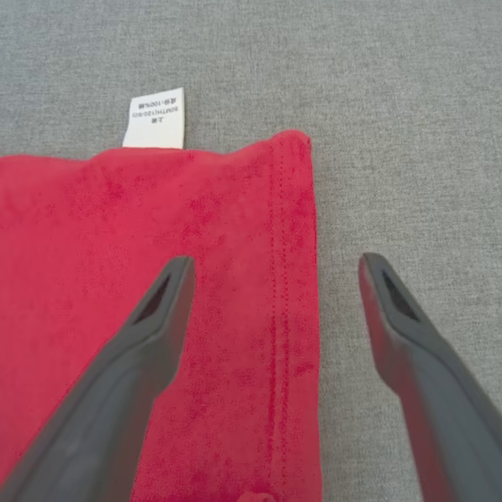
camera range to the white label: 191 mm
the white label_width: 26 mm
